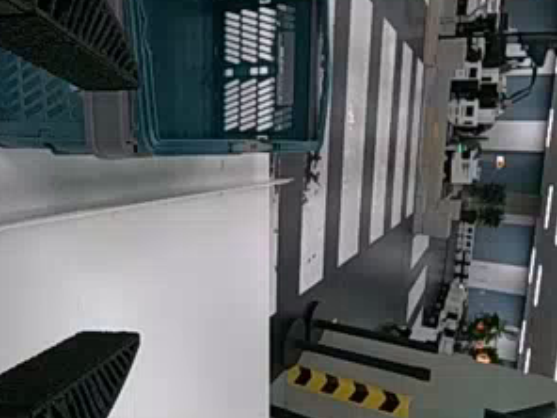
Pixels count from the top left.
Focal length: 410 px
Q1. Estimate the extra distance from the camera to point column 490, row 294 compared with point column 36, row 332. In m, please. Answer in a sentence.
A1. It's 13.83 m deeper.

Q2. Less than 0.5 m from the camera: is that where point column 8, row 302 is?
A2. Yes

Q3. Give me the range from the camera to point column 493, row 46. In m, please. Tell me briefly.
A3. Somewhere near 8.54 m.

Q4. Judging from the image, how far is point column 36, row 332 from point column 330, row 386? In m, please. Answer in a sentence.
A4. They're about 2.47 m apart.

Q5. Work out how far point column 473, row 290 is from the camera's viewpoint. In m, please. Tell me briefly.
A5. Around 14.53 m.

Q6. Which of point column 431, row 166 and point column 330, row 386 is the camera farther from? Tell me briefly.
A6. point column 431, row 166

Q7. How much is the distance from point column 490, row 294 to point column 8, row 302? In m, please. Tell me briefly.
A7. Straight line: 16.18 m.

